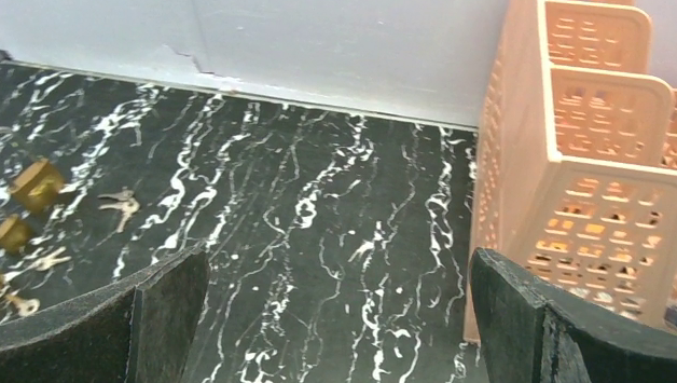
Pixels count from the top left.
Estimate the true distance between the spot at x=185, y=138 and the spot at x=53, y=379. A rough figure will do. Answer: 61cm
Which is the more faraway one, the spot at x=624, y=3 or the spot at x=23, y=370? Answer: the spot at x=624, y=3
Is the spot at x=4, y=260 less than 130cm away from where the picture was taken? Write 1 for yes and 0 for no. Answer: 1
What is the true 3D distance from the spot at x=311, y=299 to the spot at x=624, y=3? A rough figure will do. Answer: 41cm
What is the depth separation between the spot at x=311, y=299 and the spot at x=167, y=5, the farther of the two? A rough figure will do. Answer: 15cm
Give the 3D distance separating the spot at x=4, y=260 and the spot at x=23, y=370. A rough figure will do. Answer: 59cm
Estimate depth: the spot at x=185, y=138. A rough figure will do. Answer: 65cm
depth of the spot at x=53, y=379
A rough figure will do. Answer: 8cm
